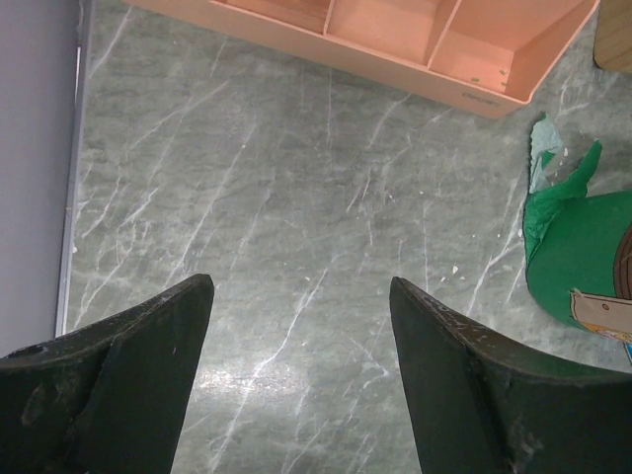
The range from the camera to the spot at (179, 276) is 0.308 metres.
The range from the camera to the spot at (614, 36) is 0.319 metres.
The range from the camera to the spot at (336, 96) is 0.318 metres.
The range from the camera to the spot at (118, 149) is 0.301 metres.
